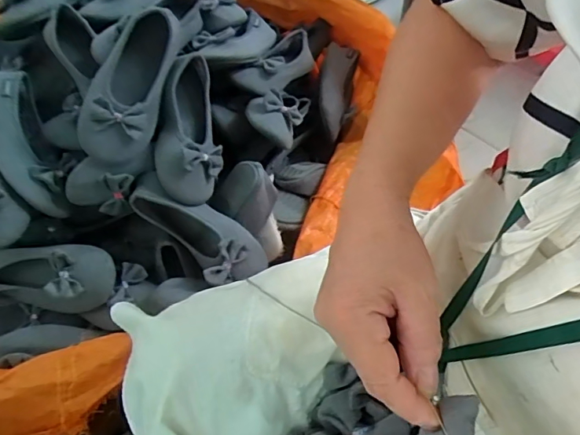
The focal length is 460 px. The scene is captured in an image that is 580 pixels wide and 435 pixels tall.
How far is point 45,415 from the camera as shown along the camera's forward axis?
1.909ft

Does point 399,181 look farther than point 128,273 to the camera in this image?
No

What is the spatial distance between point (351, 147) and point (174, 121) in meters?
0.343

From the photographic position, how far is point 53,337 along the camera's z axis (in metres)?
0.676

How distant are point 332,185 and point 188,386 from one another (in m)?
0.498

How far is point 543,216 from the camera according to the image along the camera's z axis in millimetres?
204

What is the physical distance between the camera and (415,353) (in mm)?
259

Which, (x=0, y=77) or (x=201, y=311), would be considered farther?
(x=0, y=77)

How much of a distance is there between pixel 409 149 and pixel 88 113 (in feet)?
1.650

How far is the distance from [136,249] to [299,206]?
0.946ft

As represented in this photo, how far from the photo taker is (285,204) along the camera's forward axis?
2.594 ft

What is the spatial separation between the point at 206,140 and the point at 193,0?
308 mm

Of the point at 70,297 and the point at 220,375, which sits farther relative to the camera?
the point at 70,297

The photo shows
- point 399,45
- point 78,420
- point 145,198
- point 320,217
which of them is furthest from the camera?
point 320,217

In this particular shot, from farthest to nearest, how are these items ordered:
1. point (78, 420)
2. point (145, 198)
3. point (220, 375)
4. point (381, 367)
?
point (145, 198) > point (78, 420) > point (220, 375) > point (381, 367)

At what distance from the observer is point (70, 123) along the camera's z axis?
0.713 metres

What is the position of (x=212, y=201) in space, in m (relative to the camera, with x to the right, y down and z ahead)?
(-0.119, -0.025, 0.712)

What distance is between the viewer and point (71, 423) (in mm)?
575

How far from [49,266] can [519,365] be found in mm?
650

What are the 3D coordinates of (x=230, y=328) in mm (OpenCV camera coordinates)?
(-50, 93, 389)

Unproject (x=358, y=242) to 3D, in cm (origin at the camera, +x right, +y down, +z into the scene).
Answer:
(4.0, 1.5, 27.2)

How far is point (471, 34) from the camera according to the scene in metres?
0.330

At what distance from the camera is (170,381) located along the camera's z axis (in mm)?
370
